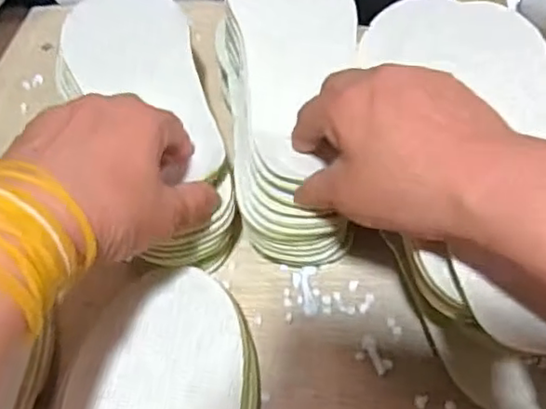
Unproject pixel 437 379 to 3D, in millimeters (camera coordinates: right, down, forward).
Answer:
(85, 90, 328)

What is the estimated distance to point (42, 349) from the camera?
1.118ft

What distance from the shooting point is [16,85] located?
549mm

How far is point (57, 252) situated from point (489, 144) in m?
0.157

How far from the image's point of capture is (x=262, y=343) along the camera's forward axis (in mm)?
352

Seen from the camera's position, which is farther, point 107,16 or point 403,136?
point 107,16

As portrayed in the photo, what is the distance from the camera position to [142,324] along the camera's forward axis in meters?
0.336

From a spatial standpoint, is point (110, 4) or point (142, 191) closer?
point (142, 191)

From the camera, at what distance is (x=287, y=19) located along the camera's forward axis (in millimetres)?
416

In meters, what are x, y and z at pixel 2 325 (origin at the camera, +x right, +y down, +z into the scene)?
(-0.083, 0.037, 0.198)

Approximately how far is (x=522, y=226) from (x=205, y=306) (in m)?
0.178

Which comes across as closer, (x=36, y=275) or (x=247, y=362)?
(x=36, y=275)

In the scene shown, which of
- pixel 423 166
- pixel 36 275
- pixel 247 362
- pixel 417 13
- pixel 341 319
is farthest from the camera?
pixel 417 13

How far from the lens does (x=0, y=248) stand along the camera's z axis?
0.198m

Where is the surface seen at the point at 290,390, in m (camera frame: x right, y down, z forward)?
(0.009, 0.097, 0.334)

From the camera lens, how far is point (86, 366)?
32.4 cm

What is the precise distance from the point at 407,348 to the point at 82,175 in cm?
19.7

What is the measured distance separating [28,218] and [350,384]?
19.5 centimetres

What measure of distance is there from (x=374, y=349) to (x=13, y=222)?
0.208 metres

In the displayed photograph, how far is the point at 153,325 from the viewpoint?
0.335m

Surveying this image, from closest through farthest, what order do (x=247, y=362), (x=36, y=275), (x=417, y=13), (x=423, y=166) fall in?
1. (x=36, y=275)
2. (x=423, y=166)
3. (x=247, y=362)
4. (x=417, y=13)

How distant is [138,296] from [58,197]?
13.8 centimetres

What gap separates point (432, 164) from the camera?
23.9 centimetres
